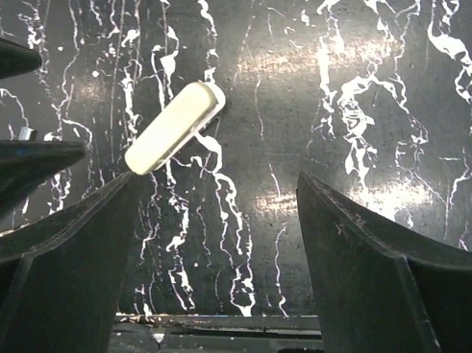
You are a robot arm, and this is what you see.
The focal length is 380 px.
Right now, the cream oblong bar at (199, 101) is 16.7 centimeters from the gripper tips.
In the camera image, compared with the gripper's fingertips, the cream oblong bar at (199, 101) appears higher.
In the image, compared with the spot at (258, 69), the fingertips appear lower.
